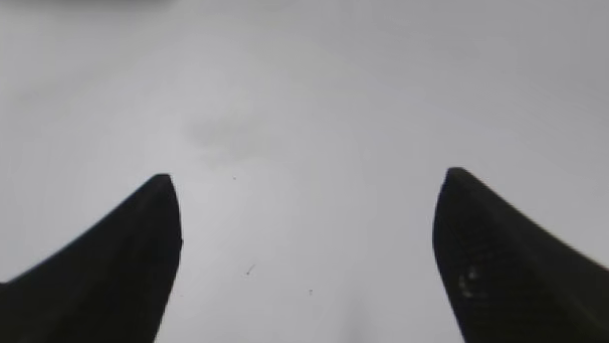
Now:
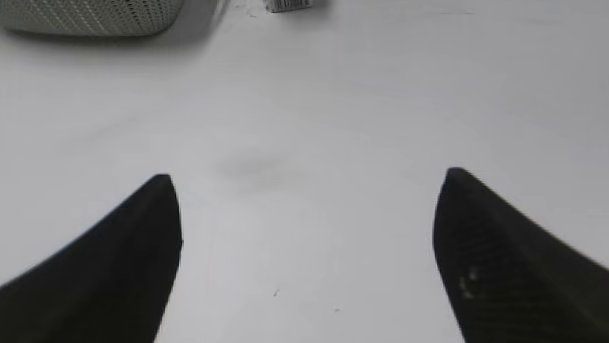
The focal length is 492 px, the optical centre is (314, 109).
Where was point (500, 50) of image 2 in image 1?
[504, 5]
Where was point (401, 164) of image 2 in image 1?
[389, 133]
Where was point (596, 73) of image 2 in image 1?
[603, 37]
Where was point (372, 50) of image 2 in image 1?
[364, 0]
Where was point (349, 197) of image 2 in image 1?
[333, 168]
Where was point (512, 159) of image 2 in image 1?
[505, 131]
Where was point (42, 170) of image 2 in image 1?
[3, 128]
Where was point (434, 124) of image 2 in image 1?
[427, 89]
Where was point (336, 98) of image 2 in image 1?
[323, 55]
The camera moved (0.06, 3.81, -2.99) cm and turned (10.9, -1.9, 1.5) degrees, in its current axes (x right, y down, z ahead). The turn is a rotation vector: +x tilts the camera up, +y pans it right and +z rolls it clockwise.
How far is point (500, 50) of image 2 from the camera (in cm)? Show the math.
Match in image 1: (504, 5)
Lens distortion: small
Without the rotation = (504, 5) rotated by (-10.9, 1.9, -1.5) degrees = (517, 94)
Shift in y = 94 - 50 = 44 px
Pixels from centre = 94 - 109 = -15 px
Depth = (focal length * move down - pixels from centre * move ahead) / shift = (492 * 3.81 - (-15) * (-2.99)) / 44 = (1874.52 - 44.85) / 44 = 1829.67 / 44 = 41.6 cm
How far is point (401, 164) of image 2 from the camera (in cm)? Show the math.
Match in image 1: (389, 133)
Lens distortion: small
Without the rotation = (389, 133) rotated by (-10.9, 1.9, -1.5) degrees = (410, 227)
Shift in y = 227 - 164 = 63 px
Pixels from centre = 227 - 109 = 118 px
Depth = (focal length * move down - pixels from centre * move ahead) / shift = (492 * 3.81 - 118 * (-2.99)) / 63 = (1874.52 - (-352.82)) / 63 = 2227.34 / 63 = 35.4 cm
